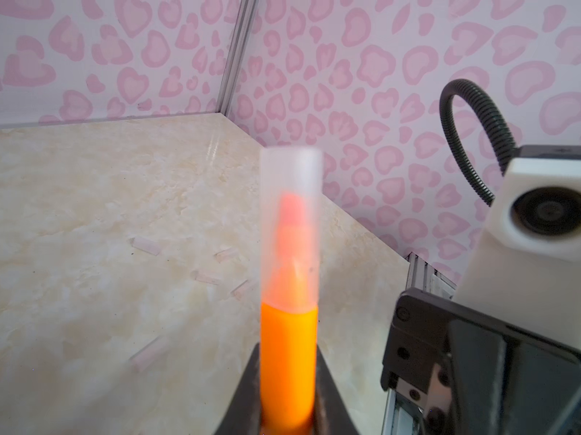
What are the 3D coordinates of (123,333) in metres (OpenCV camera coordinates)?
(-0.189, 0.122, 0.270)

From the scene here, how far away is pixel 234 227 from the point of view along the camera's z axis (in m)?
0.46

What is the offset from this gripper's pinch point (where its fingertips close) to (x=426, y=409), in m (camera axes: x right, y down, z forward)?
(0.069, 0.036, 0.026)

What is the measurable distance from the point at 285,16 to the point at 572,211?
0.75 m

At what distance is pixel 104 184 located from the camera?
39.5 centimetres

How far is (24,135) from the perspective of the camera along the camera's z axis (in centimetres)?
39.2

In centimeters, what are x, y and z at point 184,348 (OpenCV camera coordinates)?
(-12.6, 14.6, 28.6)

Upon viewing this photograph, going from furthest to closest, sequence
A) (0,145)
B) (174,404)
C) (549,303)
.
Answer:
1. (0,145)
2. (174,404)
3. (549,303)

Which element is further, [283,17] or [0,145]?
[283,17]

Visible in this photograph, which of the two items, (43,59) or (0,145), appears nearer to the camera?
(0,145)

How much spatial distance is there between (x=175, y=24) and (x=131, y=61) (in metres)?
0.13

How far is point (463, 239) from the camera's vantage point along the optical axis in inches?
25.15

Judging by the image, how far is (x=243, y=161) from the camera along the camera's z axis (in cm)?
63.8

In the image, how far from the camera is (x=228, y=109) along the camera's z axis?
823mm

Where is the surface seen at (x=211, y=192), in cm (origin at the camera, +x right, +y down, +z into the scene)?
(-16.4, -4.8, 49.9)

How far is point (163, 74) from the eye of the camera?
1.948ft

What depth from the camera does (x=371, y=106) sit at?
24.74 inches

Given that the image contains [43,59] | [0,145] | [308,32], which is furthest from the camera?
[308,32]

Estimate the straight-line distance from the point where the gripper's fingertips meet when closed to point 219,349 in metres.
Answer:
0.25

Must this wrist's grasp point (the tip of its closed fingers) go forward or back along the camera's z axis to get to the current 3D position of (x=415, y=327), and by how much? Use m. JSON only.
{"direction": "forward", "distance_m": 0.042}

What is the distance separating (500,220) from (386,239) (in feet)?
2.15

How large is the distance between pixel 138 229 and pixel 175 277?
98 millimetres

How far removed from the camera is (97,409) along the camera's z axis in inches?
8.72

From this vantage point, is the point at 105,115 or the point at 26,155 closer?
the point at 26,155

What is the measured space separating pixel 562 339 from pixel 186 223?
1.409 feet

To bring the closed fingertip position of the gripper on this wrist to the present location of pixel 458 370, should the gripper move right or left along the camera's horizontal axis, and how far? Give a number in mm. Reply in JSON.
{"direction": "right", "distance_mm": 68}

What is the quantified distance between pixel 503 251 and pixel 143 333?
33.4cm
